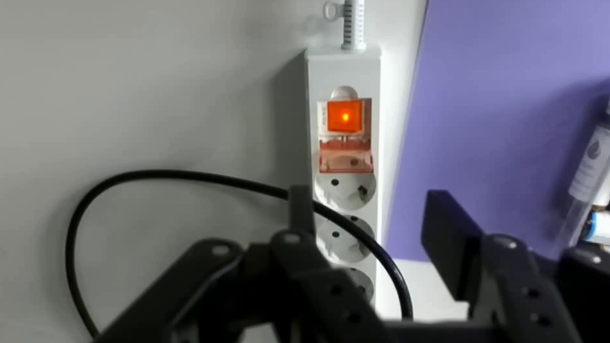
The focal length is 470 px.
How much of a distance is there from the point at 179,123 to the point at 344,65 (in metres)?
0.137

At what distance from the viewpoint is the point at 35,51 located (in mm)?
332

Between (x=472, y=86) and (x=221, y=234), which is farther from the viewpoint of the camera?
(x=221, y=234)

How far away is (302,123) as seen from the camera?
34.0 centimetres

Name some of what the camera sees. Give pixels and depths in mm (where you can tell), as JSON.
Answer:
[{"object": "black cable", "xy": [191, 175]}, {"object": "switch", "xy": [344, 116], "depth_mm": 295}]

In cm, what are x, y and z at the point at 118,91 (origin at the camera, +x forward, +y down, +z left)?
(34.0, -5.9, 13.6)

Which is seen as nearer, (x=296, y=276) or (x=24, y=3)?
(x=296, y=276)

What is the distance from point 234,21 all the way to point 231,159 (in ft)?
0.329

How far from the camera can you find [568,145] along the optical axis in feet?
1.099

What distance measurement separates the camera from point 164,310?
0.095 metres

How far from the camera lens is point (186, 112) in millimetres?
343

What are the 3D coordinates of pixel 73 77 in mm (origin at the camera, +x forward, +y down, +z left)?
(338, -69, 169)

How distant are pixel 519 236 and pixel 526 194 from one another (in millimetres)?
35

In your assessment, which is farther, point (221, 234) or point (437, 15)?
point (221, 234)

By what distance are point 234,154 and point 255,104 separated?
0.141 ft

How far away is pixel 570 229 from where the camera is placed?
1.120 ft

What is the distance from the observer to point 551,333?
0.087 meters

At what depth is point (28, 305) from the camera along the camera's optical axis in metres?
0.431
